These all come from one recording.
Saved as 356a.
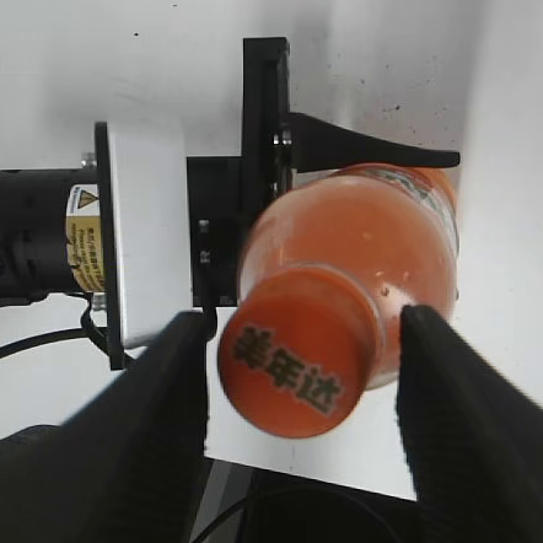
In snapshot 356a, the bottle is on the right.
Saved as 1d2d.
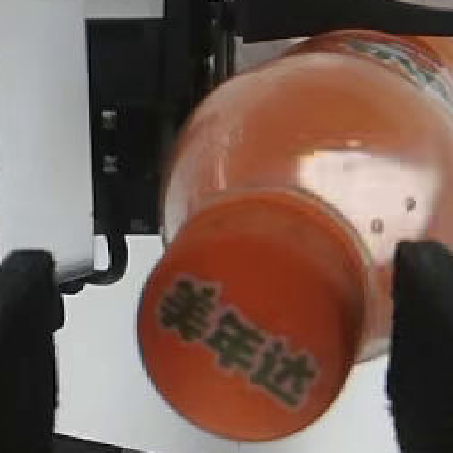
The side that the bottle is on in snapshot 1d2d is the right.
